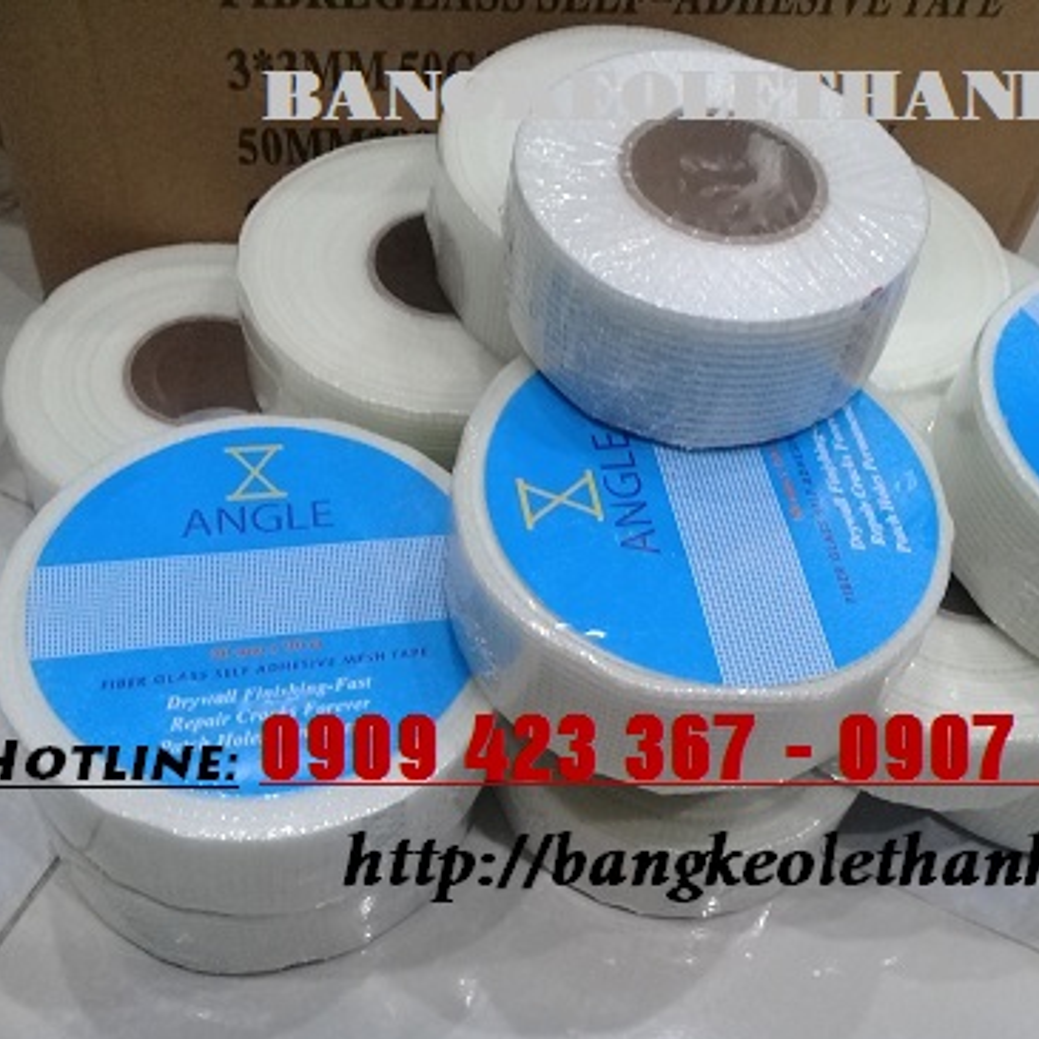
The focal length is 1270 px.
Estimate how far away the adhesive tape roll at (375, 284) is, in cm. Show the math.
Endpoints: (426, 134), (426, 457)
True span ~ 11.4 cm
Apparent span = 457 - 134 = 323 px
Depth = focal length * true span / apparent span = 1270 * 11.4 / 323 = 44.8 cm
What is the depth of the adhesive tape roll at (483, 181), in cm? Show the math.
Endpoints: (697, 37), (486, 350)
True span ~ 13.7 cm
Apparent span = sqrt((697 - 486)**2 + (350 - 37)**2) = 377 px
Depth = focal length * true span / apparent span = 1270 * 13.7 / 377 = 46.2 cm
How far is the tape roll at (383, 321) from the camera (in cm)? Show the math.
Endpoints: (431, 136), (431, 460)
True span ~ 11.4 cm
Apparent span = 460 - 136 = 324 px
Depth = focal length * true span / apparent span = 1270 * 11.4 / 324 = 44.7 cm
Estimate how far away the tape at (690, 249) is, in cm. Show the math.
Endpoints: (505, 244), (924, 244)
True span ~ 12.4 cm
Apparent span = 924 - 505 = 419 px
Depth = focal length * true span / apparent span = 1270 * 12.4 / 419 = 37.6 cm
